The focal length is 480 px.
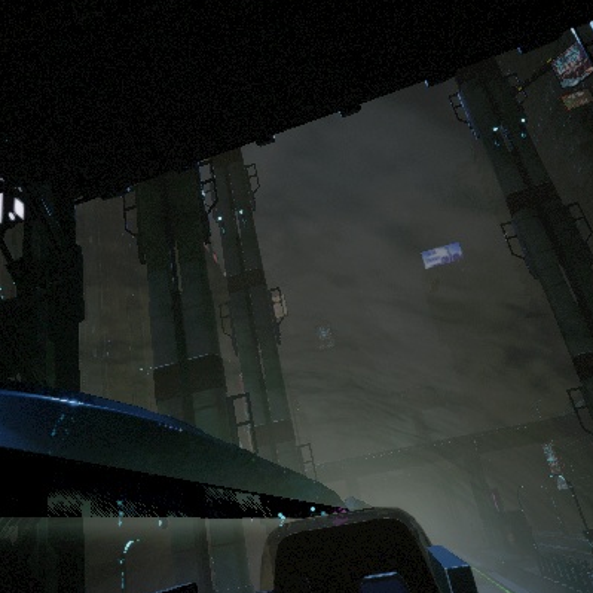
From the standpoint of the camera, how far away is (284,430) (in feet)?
76.4

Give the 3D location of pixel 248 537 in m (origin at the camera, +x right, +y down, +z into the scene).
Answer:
(-5.57, 27.89, 51.24)

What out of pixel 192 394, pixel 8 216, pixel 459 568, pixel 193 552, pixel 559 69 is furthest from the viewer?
pixel 559 69

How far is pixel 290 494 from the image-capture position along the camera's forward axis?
9.01 feet

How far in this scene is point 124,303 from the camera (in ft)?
196

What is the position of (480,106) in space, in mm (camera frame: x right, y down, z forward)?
(9986, -10205, 29214)

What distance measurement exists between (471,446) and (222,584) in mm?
47924

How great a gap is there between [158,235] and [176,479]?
16229 mm

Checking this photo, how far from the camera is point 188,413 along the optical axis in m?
13.5

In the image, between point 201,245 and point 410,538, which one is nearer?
point 410,538

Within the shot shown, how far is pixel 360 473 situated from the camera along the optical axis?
54.0 m

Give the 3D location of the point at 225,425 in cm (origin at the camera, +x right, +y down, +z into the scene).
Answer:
(-212, 382, 1337)

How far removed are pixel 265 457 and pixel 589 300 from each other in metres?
16.8

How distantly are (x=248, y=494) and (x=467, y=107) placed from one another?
103ft

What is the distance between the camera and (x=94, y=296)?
5381cm

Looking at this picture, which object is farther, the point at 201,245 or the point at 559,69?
the point at 559,69

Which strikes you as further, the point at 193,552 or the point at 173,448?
the point at 193,552

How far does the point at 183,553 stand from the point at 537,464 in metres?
76.9

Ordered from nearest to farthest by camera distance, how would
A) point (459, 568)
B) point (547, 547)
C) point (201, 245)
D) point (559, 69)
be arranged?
point (459, 568) < point (201, 245) < point (547, 547) < point (559, 69)

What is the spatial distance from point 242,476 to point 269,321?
2426 centimetres

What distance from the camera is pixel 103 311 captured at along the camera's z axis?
53013mm

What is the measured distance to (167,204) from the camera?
17079 mm

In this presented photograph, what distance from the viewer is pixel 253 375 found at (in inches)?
984
